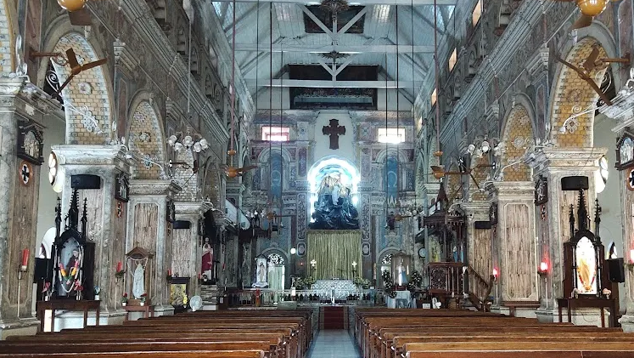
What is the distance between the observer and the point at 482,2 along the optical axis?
620 inches

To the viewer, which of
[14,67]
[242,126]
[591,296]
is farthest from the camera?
[242,126]

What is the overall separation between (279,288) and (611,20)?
21828mm

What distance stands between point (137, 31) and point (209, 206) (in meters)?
6.57

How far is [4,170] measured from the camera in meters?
7.97

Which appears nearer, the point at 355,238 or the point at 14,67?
the point at 14,67

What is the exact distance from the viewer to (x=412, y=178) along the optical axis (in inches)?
1172

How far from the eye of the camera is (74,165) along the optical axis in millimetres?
11936

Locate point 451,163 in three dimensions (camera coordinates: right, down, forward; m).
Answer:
(4.24, -0.48, 20.84)

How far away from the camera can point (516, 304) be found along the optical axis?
13860 millimetres

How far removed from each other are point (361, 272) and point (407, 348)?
79.5 ft

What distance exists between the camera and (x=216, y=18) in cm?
2091

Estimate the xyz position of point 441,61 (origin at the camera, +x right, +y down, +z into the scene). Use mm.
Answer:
(4264, -3991, 22651)

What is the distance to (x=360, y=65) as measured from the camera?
29981 mm

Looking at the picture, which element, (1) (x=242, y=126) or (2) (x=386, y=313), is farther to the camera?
(1) (x=242, y=126)

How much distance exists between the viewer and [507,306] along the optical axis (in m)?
13.9

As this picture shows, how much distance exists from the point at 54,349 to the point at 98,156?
6546mm

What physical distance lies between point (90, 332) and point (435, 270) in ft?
38.3

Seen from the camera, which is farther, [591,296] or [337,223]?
[337,223]

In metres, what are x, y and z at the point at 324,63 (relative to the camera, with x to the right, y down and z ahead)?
(0.34, -4.88, 28.39)

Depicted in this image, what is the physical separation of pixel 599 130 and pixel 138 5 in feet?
41.1

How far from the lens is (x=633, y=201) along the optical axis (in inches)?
339

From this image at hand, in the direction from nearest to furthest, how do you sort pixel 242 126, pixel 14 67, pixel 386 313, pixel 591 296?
pixel 14 67
pixel 591 296
pixel 386 313
pixel 242 126
